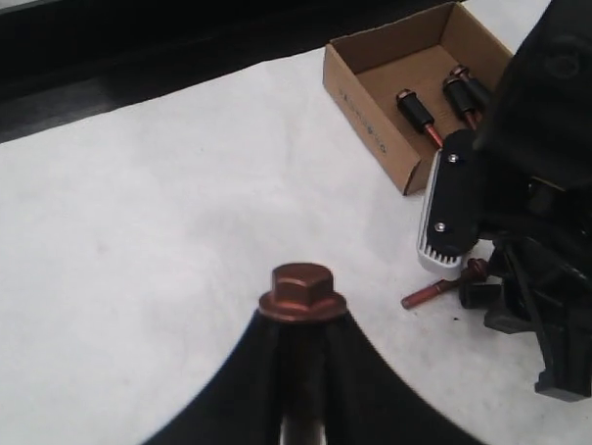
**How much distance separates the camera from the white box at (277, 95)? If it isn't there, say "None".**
None

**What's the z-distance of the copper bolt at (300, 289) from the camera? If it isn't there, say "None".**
104 mm.

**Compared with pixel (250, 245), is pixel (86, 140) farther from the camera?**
Yes.

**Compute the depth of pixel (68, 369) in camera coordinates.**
349 mm.

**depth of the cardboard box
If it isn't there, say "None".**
420 mm.

